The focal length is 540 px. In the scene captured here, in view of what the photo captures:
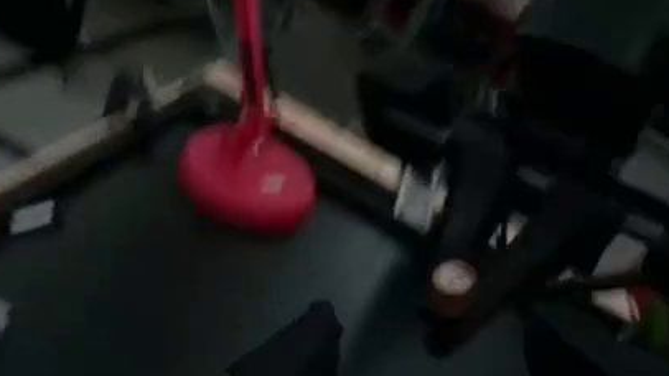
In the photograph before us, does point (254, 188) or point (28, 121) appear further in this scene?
point (28, 121)

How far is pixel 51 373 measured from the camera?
34.0cm

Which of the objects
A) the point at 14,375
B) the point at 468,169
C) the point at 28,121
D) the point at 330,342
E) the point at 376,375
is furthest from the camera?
the point at 28,121

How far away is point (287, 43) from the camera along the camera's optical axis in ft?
10.827

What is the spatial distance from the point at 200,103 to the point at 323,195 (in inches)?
7.35

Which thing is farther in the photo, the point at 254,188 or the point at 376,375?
the point at 254,188

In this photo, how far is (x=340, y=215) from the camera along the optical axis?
63.5cm

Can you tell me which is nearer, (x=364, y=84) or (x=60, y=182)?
(x=364, y=84)

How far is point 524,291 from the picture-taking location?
20.5cm

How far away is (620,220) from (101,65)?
2445mm

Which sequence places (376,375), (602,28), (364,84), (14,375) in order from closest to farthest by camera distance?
(602,28)
(364,84)
(14,375)
(376,375)

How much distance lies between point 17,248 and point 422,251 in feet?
1.381

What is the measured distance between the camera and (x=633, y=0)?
17.8cm

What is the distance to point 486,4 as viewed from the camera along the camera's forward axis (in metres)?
2.356

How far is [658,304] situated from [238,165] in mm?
500

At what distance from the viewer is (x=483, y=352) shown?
1.781 feet

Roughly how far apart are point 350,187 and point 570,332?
0.593 m

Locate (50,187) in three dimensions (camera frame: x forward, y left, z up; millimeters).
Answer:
(467, 237, 0)

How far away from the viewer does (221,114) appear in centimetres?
67.3

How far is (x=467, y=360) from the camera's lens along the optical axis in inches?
20.50

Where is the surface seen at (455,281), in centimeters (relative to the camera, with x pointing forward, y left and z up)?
(19.8, -4.6, -3.6)

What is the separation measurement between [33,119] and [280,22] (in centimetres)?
185.3

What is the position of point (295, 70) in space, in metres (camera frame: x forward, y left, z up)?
(3.023, 0.205, 0.640)
